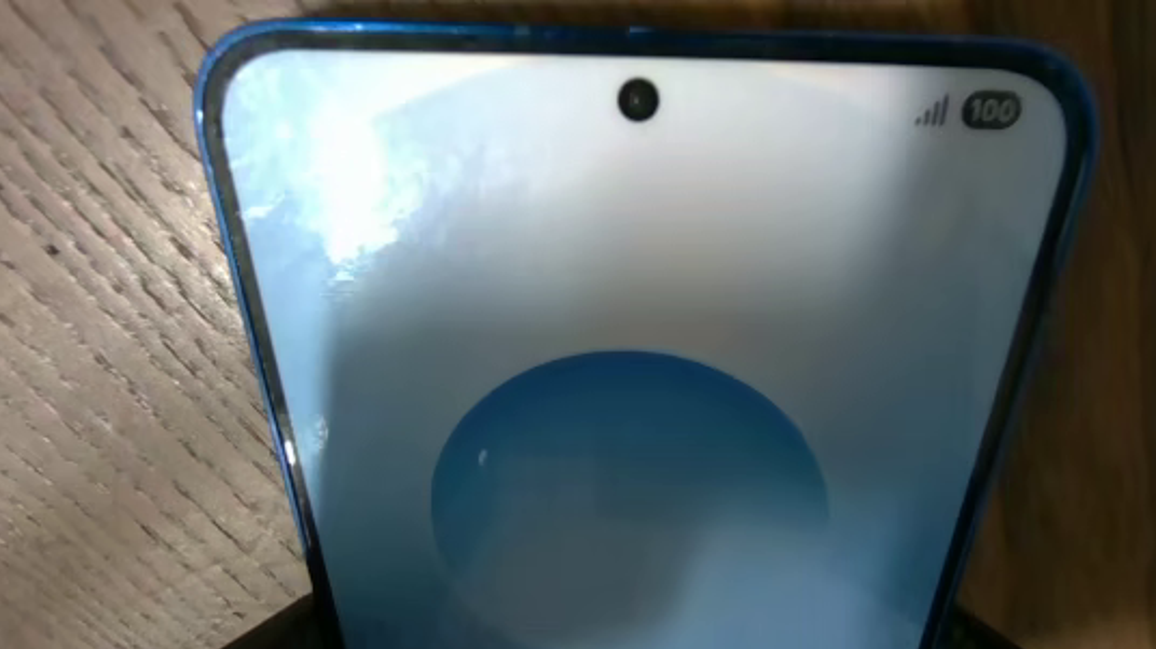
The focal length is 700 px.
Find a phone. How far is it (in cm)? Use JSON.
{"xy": [645, 261], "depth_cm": 6.4}
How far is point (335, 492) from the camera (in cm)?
7.5
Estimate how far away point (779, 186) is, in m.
0.06
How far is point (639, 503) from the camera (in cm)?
7.6
